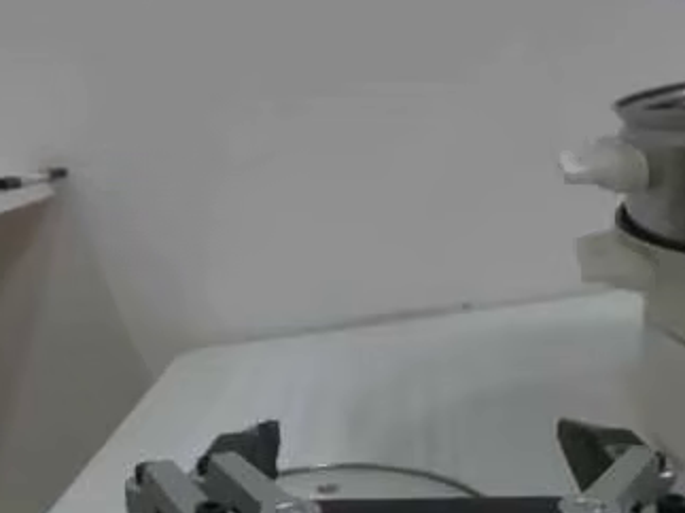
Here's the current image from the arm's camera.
> How far does the camera sit from point (181, 189) (millimetres)?
775 millimetres
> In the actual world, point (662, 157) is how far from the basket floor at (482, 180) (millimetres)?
The camera can't see the basket floor from here.
